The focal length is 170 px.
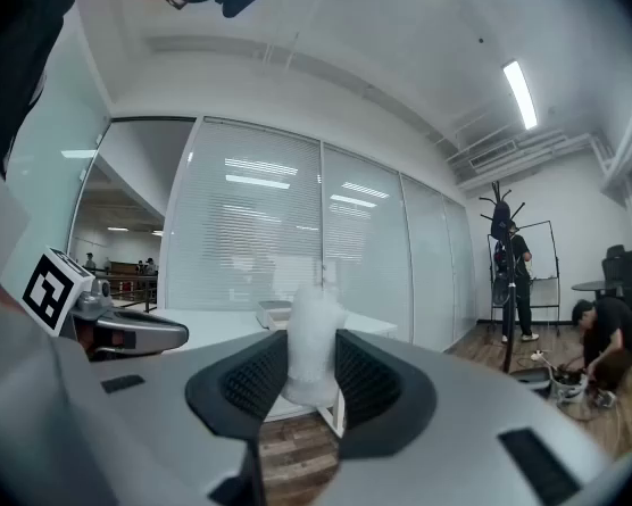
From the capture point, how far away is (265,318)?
28.68 inches

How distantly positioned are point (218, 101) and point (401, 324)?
278.4cm

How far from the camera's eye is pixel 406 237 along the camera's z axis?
5.784 ft

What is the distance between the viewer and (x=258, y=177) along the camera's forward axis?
120.6 centimetres

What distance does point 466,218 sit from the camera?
265.1cm

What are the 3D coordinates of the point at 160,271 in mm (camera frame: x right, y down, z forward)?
(-967, 120, 843)

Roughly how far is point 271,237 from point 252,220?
17.8cm

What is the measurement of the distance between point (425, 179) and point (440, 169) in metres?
0.741

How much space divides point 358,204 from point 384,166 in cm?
71.7

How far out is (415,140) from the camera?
2236 millimetres

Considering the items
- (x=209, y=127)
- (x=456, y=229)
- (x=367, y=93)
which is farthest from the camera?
(x=456, y=229)

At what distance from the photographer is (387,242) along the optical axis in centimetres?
162.5

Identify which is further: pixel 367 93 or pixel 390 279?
pixel 367 93

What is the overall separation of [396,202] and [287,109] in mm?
1514

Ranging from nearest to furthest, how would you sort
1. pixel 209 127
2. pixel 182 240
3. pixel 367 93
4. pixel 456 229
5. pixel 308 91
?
pixel 182 240
pixel 209 127
pixel 308 91
pixel 367 93
pixel 456 229

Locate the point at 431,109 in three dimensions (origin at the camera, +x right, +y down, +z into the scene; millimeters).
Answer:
(1660, -2016, 1730)

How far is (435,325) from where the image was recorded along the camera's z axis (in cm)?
183.4

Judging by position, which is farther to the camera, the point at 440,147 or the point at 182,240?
the point at 440,147

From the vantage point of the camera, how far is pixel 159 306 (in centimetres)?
81.0

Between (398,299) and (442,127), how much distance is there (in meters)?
2.730

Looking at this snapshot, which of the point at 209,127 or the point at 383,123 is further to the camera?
the point at 383,123

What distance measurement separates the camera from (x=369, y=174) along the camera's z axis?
5.522ft

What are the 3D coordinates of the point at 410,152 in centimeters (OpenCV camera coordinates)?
(138.6, -143.9, 209.8)
